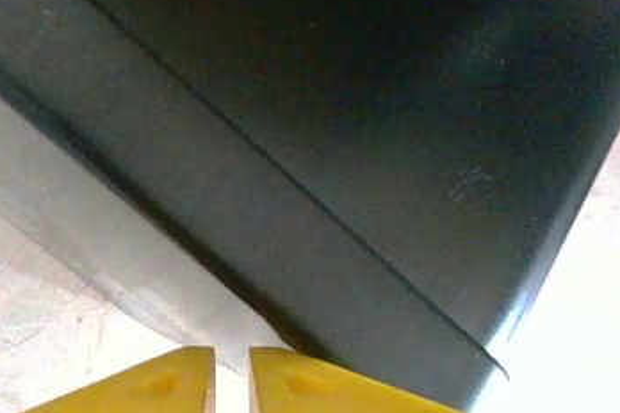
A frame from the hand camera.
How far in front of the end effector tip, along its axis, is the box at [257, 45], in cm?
2.2 cm forward.
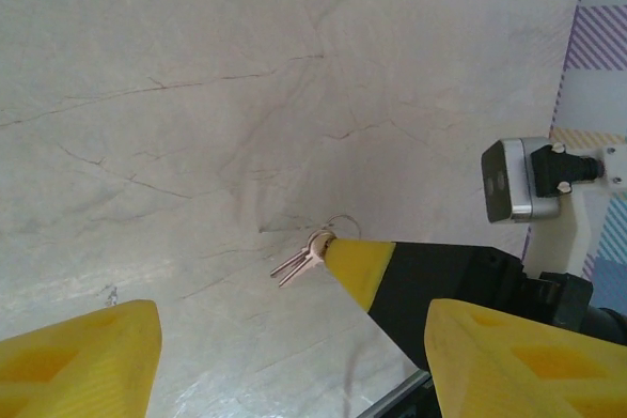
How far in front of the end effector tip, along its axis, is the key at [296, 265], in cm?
12.5 cm forward.
